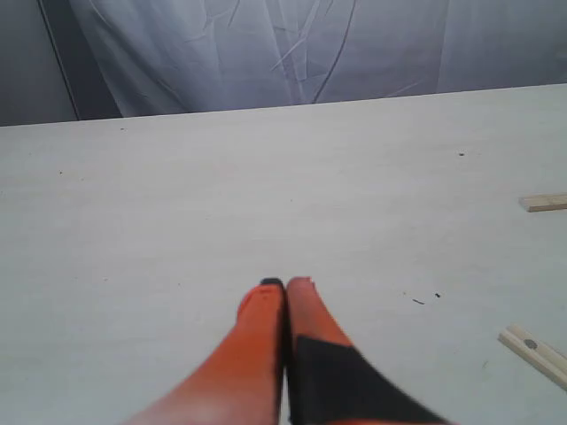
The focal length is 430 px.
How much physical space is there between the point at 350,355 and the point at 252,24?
2.461 feet

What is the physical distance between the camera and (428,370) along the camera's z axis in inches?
11.55

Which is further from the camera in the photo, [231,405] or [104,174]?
[104,174]

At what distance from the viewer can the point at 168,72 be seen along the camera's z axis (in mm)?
856

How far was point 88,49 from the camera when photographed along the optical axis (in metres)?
0.887

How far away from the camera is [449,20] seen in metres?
0.759

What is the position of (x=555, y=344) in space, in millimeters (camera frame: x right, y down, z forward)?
(189, 105, 305)

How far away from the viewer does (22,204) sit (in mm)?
482

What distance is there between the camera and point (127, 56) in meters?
0.865

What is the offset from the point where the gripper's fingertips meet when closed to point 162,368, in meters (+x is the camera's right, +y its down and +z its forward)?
(-0.084, 0.089, 0.183)

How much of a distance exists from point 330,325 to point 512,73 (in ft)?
2.875

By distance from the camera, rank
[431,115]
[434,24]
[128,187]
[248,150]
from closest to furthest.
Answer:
1. [128,187]
2. [248,150]
3. [431,115]
4. [434,24]

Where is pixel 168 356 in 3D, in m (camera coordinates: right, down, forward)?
(-0.080, 0.116, 0.311)

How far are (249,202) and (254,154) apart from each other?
10.8 centimetres

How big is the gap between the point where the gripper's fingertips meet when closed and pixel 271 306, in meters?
0.024

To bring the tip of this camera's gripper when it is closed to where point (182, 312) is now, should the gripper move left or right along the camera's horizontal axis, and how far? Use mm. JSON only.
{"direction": "left", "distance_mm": 80}

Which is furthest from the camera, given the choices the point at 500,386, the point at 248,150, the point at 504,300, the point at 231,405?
the point at 248,150

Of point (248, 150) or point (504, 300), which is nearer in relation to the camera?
point (504, 300)

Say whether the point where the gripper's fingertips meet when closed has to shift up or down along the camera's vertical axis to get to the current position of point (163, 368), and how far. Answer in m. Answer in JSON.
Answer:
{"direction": "down", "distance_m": 0.089}

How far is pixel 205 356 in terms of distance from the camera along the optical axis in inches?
12.19

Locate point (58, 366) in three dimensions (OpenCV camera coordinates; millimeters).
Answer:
(-157, 121, 309)

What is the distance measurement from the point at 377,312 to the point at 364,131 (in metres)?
0.319

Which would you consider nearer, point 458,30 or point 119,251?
point 119,251

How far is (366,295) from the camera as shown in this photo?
1.148 ft

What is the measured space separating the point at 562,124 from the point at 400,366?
46.3 centimetres

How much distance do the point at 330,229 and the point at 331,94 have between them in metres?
0.468

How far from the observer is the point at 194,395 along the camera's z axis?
6.6cm
